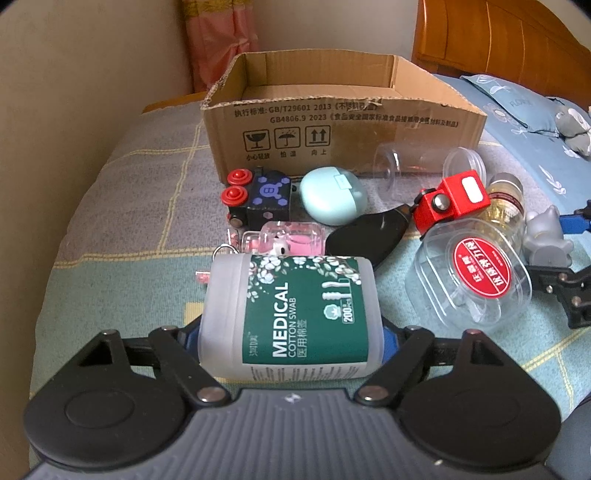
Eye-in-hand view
Query: I'm curious how wide the green MEDICAL label at 304,315 is. (Unit: cm) Leave out the unit.
Result: 5.3
